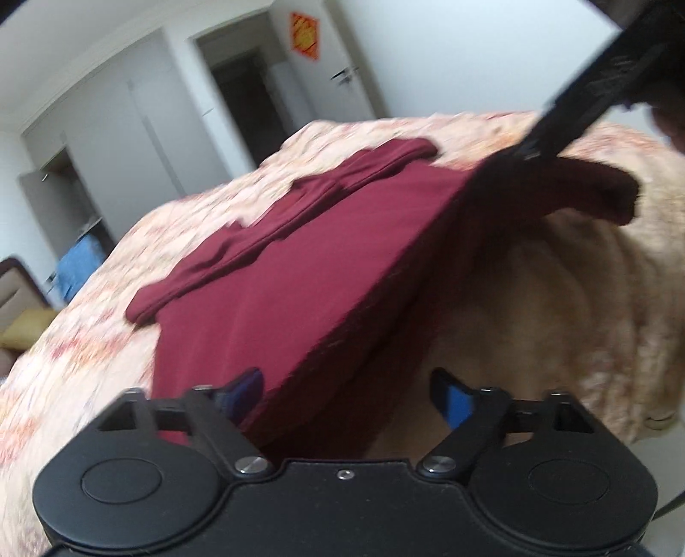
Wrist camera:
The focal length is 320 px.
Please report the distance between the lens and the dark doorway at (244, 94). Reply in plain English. The camera is 358.8 cm from the dark doorway at (244, 94).
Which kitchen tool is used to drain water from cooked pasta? A colander
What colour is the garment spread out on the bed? Dark red (maroon)
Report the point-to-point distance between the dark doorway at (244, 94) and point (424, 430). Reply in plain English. About 468.4 cm apart.
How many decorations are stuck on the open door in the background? One
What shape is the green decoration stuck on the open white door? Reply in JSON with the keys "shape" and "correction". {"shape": "roughly square", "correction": "The decoration is red and gold, not green."}
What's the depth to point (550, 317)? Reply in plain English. The camera is 17.2 cm from point (550, 317).
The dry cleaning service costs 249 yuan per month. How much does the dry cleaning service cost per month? 249 yuan
